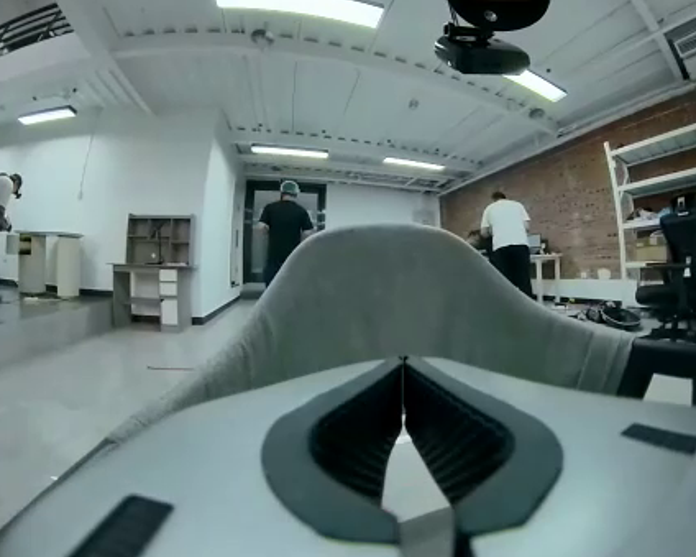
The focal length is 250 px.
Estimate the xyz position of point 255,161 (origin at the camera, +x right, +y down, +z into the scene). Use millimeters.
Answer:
(-1768, -2062, 4192)

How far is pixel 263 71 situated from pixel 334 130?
157.8 centimetres

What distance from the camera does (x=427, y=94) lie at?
2471 mm

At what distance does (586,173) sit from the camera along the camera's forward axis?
225.5 centimetres

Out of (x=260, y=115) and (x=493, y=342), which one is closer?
(x=493, y=342)

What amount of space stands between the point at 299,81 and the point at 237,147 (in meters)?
2.057

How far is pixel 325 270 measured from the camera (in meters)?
0.315

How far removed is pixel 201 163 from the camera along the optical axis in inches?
109.52

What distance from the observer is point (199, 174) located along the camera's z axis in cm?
278.9

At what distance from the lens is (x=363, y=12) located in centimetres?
110.5

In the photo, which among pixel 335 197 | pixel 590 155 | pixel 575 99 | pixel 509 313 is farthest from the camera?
pixel 335 197

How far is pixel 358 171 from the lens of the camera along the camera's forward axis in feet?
14.435

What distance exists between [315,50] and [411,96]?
1.398 m

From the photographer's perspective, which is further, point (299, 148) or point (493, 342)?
point (299, 148)

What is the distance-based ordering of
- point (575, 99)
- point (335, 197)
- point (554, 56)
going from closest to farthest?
point (554, 56) < point (575, 99) < point (335, 197)

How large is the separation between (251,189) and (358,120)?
2.597m

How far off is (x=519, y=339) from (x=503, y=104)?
3425mm

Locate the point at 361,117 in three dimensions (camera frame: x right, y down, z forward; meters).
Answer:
(0.131, -2.349, 3.159)

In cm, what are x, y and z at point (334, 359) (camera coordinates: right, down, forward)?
(-1.8, 9.5, 29.6)

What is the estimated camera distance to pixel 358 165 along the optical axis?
427.6 cm

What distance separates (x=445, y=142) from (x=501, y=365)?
14.743 feet

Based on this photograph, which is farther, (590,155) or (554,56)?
(590,155)

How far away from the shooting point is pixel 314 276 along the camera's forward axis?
0.308 metres
